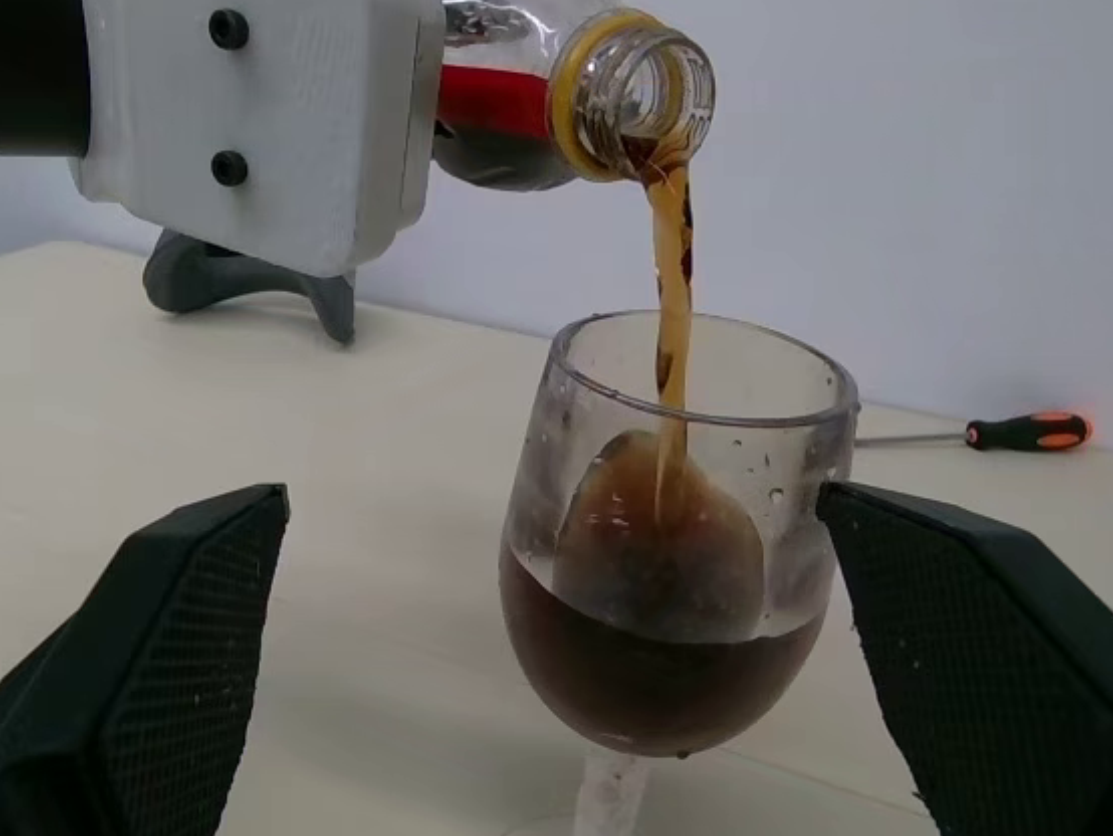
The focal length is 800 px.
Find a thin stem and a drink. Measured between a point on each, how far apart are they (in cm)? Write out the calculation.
Thin stem: at (615, 776), depth ≈ 21.2 cm
Drink: at (641, 696), depth ≈ 16.0 cm
Gap in the image plane ≈ 3.9 cm
Depth gap = 21.2 − 16.0 = 5.2 cm
Distance = √(gap in the image plane² + depth gap²) = √(3.9² + 5.2²) = 6.5 cm
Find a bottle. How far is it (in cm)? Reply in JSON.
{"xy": [561, 83], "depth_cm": 14.4}
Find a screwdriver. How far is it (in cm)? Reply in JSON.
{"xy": [1053, 429], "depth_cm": 55.6}
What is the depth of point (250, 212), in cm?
12.2
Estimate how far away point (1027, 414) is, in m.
0.580
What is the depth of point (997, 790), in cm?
6.9
